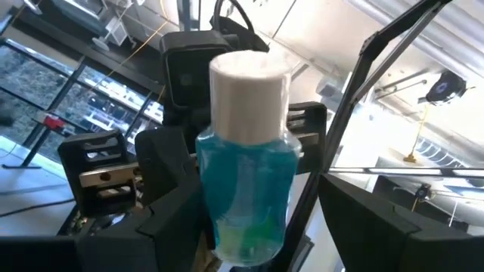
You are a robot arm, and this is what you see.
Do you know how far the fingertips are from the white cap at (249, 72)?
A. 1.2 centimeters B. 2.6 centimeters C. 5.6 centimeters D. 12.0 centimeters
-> C. 5.6 centimeters
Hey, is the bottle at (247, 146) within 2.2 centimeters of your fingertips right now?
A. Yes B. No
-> B. No
